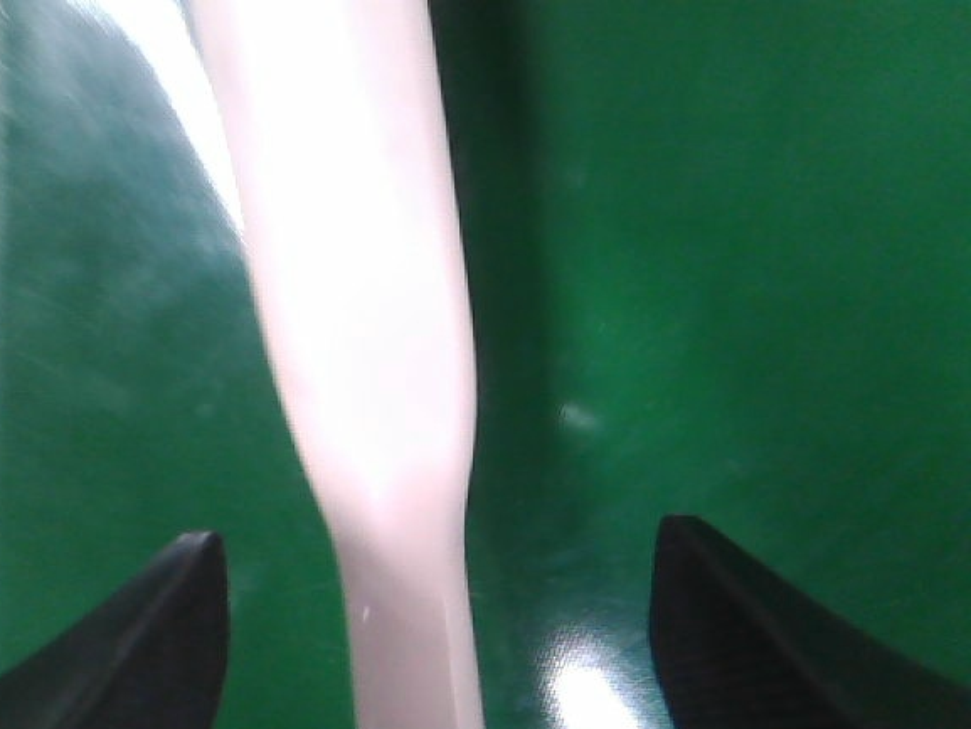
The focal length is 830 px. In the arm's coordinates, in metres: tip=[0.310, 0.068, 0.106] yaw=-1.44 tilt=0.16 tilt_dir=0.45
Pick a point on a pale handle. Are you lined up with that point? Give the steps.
Pale handle: at (325, 85)
Where the gripper would land: (442, 492)
Offset right in the picture ≈ -0.022 m
Offset up in the picture ≈ 0.072 m
Picture right, in the arm's axes = (cos(yaw), sin(yaw)) = (cos(-1.44), sin(-1.44)) = (0.130, -0.991)
Picture up, in the arm's axes = (-sin(yaw), cos(yaw)) = (0.991, 0.130)
Move = offset right × picture right + offset up × picture up = -0.022 × (0.130, -0.991) + 0.072 × (0.991, 0.130) = (0.068, 0.031) m
New position = tip + move = (0.310, 0.068) + (0.068, 0.031) = (0.378, 0.099) m
Distance to move = √(0.068² + 0.031²) = 0.075 m
Lined up (within 0.02 m)? 0.075 ≥ 0.02, so no
